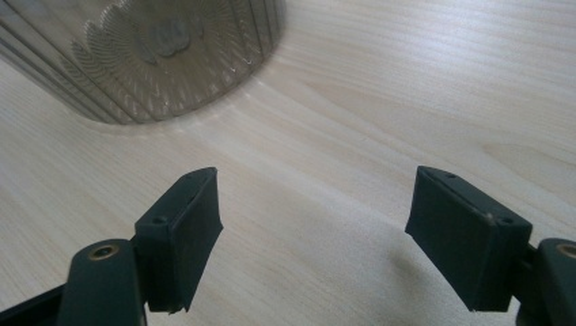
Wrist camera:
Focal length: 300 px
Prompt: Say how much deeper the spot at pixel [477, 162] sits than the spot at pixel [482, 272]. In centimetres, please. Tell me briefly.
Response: It's 6.6 cm deeper.

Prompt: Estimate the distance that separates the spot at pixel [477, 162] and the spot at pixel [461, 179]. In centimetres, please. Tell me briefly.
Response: That's roughly 6.3 cm.

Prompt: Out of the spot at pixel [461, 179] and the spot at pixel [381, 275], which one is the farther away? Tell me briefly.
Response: Probably the spot at pixel [381, 275].

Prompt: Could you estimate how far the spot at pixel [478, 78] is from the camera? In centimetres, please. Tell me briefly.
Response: Its depth is about 15.5 cm.

